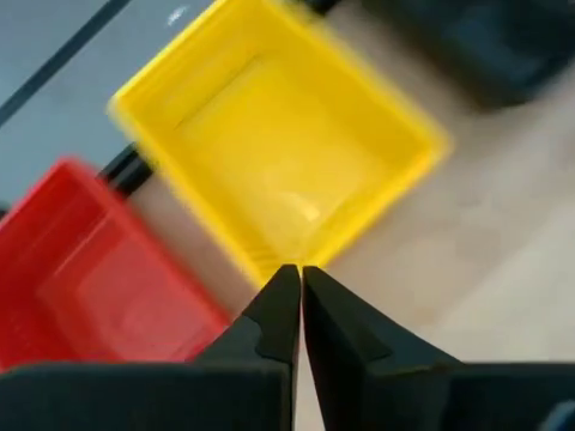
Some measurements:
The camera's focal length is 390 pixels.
Tell me the distance between the camera and the red basket at column 70, row 287. About 26.9 centimeters.
I want the depth gap: how far behind pixel column 155, row 66 is pixel column 22, row 52? About 99.2 centimeters.
Depth of pixel column 513, row 272 from the viewer? About 23.1 centimeters.
Pixel column 56, row 350 vs pixel column 72, row 133: is the first one nearer the camera? Return a boolean. True
How far would I have to move to get from the red basket at column 70, row 287 to pixel column 22, row 52 in a straight line? About 131.5 centimeters.
Pixel column 65, row 56 is less than 300 centimeters from camera, true? Return a boolean. True
Guess how far pixel column 203, row 304 is from the lens. About 19.9 centimeters.
